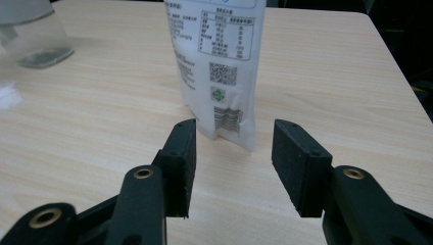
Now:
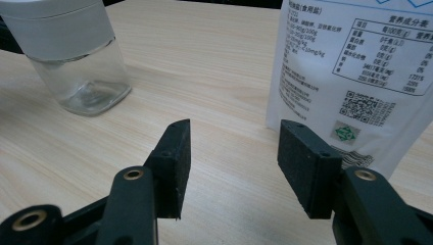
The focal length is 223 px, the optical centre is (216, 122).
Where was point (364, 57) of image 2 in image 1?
[210, 37]
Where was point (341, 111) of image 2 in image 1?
[211, 79]
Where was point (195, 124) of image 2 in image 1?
[124, 109]
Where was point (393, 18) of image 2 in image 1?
[218, 10]
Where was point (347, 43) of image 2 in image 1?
[201, 28]
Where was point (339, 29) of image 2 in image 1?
[195, 18]
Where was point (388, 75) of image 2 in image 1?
[226, 48]
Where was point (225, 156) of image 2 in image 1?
[148, 131]
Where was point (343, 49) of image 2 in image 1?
[200, 33]
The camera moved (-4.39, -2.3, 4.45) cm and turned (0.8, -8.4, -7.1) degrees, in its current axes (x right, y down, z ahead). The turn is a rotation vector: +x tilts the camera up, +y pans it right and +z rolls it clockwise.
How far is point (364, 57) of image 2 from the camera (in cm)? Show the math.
Match in image 1: (210, 37)
Lens distortion: small
Corrected for the turn = (210, 37) rotated by (-0.8, 8.4, 7.1) degrees = (253, 42)
Parallax in x = 253 − 364 = -111 px
Pixels from centre = 253 − 216 = 37 px
Depth = (focal length × move right − pixels from centre × move ahead) ÷ parallax = (223 × (-4.39) − 37 × 4.45) ÷ (-111) = (-978.97 − 164.65) ÷ (-111) = -1143.62 ÷ (-111) = 10.3 cm
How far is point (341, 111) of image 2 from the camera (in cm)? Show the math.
Match in image 1: (211, 79)
Lens distortion: small
Corrected for the turn = (211, 79) rotated by (-0.8, 8.4, 7.1) degrees = (249, 84)
Parallax in x = 249 − 341 = -92 px
Pixels from centre = 249 − 216 = 33 px
Depth = (focal length × move right − pixels from centre × move ahead) ÷ parallax = (223 × (-4.39) − 33 × 4.45) ÷ (-92) = (-978.97 − 146.85) ÷ (-92) = -1125.82 ÷ (-92) = 12.2 cm
